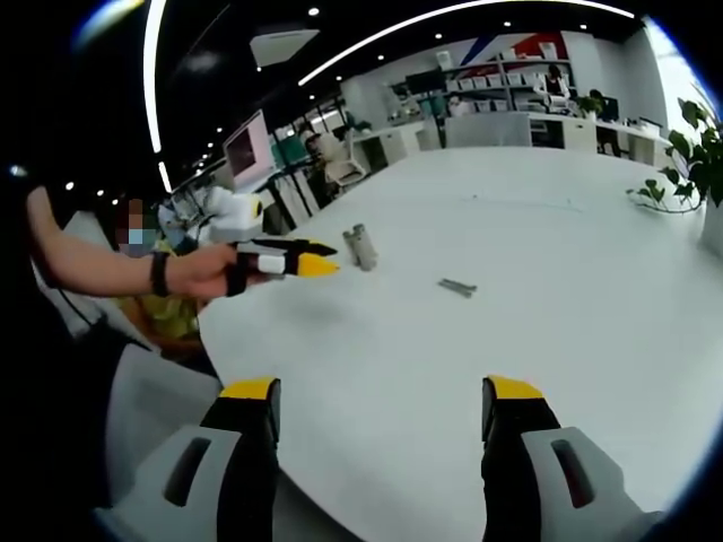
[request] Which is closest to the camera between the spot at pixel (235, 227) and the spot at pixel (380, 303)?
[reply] The spot at pixel (235, 227) is nearer the lens.
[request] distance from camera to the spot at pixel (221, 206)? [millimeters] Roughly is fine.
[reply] Estimated at 249mm.
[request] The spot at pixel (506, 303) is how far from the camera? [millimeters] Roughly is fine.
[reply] About 250mm from the camera.
